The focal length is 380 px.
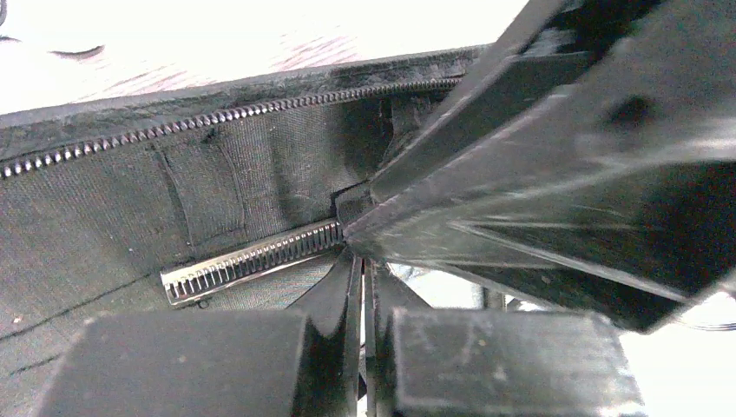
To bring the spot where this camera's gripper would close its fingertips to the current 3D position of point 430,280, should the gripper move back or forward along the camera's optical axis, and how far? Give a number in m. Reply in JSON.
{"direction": "forward", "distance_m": 0.033}

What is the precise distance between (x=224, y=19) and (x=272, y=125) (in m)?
0.046

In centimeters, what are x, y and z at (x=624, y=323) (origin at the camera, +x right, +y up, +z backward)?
(6.2, -2.8, -9.0)

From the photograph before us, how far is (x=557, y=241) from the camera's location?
8.2cm

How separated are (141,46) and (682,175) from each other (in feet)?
0.493

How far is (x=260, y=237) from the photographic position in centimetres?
13.6

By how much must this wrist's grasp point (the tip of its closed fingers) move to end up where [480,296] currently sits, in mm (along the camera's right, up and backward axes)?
(63, -28, -50)

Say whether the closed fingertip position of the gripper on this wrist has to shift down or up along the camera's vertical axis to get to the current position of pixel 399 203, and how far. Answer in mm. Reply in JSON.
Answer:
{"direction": "up", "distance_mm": 20}

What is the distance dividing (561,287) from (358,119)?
0.088 m

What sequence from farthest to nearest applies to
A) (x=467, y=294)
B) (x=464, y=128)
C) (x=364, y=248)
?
1. (x=467, y=294)
2. (x=364, y=248)
3. (x=464, y=128)

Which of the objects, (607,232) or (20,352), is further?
(20,352)

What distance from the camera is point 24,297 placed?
0.379 feet

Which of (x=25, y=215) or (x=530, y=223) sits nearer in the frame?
(x=530, y=223)

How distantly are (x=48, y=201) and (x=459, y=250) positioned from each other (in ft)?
0.390

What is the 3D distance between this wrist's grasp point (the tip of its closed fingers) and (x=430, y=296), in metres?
0.056

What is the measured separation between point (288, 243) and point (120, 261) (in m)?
0.055

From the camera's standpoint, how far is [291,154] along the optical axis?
5.19 inches

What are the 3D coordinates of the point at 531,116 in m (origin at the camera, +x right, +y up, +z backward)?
(0.030, 0.017, -0.068)

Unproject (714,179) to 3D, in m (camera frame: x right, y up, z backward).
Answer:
(0.061, 0.005, -0.066)

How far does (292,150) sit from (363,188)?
0.093 feet

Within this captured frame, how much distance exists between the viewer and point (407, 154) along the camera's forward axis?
11.2 centimetres

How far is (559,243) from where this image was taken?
82 millimetres

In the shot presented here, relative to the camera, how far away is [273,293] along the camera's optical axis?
0.143 metres

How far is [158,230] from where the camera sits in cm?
12.3

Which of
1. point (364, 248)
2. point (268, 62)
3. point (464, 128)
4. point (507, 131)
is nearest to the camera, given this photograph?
point (507, 131)

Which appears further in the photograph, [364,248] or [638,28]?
[364,248]

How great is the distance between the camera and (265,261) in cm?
13.5
